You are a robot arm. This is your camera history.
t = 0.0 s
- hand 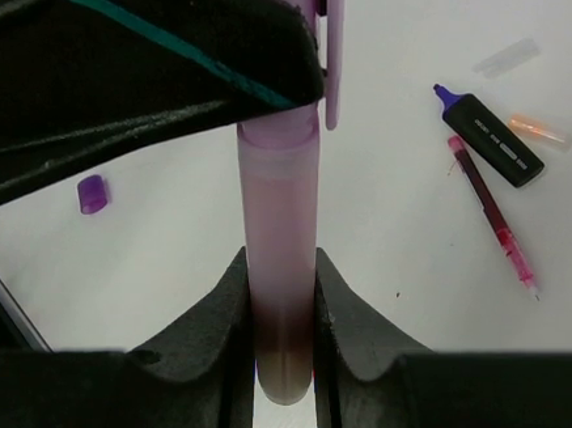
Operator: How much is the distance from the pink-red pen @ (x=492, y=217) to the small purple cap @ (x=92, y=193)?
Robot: I get 13.7 inches.
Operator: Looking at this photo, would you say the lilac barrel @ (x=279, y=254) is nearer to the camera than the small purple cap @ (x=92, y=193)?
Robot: Yep
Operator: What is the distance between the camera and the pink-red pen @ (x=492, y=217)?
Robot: Somewhere near 13.0 inches.
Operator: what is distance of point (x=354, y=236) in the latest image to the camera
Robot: Depth: 14.6 inches.
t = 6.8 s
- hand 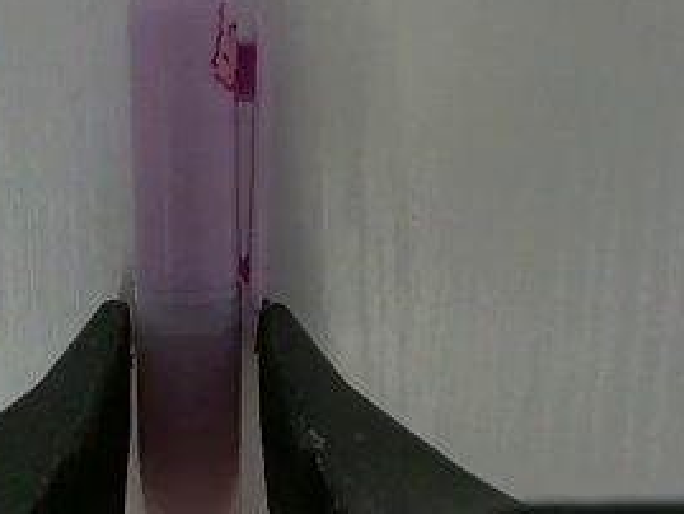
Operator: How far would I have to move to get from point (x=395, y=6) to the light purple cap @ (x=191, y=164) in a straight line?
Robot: Just about 1.5 inches.
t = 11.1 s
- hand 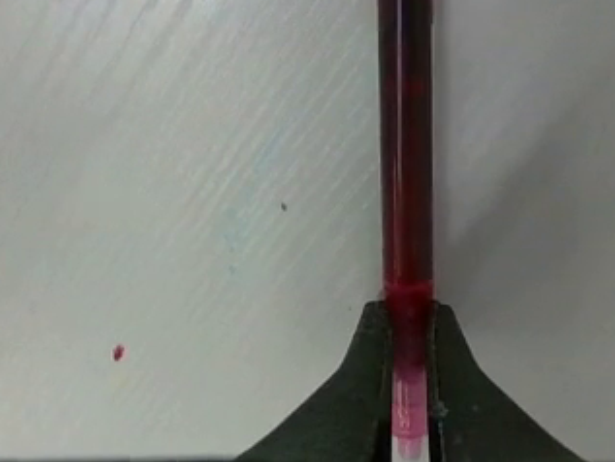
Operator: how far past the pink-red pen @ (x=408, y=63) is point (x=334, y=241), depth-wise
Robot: By about 0.8 inches.
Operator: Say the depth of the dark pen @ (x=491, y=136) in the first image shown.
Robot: It's about 13.5 inches away.
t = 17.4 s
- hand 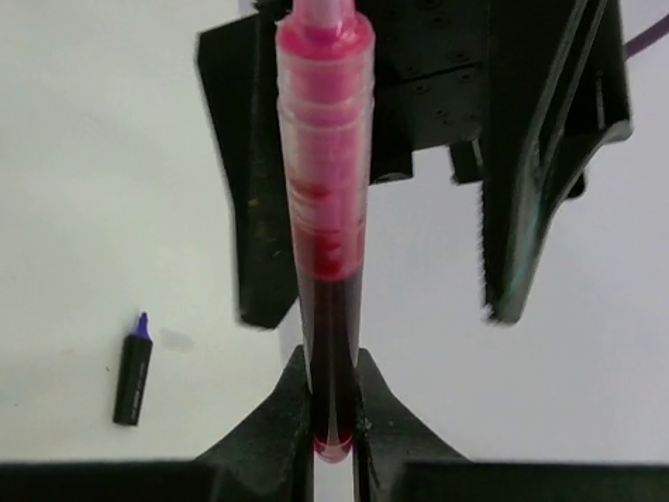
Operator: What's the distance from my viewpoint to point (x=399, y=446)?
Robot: About 3.2 inches.
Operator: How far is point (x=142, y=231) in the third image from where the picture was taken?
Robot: Around 6.0 inches.
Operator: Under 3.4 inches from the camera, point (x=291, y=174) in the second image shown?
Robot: Nope
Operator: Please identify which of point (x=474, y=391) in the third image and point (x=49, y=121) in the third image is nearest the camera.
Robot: Point (x=474, y=391) in the third image is the nearer one.
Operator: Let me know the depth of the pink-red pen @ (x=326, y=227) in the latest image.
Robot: The camera is 3.2 inches from the pink-red pen @ (x=326, y=227) in the latest image.
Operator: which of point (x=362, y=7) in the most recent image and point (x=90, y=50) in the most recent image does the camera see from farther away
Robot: That's point (x=90, y=50) in the most recent image.
